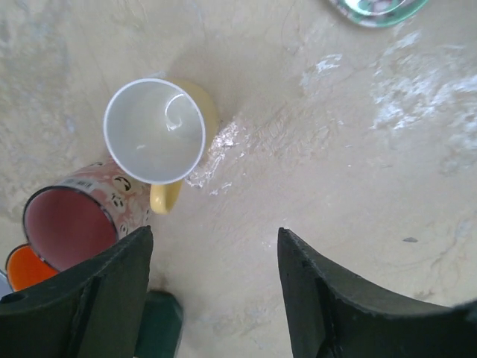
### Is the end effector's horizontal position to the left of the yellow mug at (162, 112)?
No

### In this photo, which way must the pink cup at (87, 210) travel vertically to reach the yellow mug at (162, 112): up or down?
up

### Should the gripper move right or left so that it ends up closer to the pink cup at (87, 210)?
left

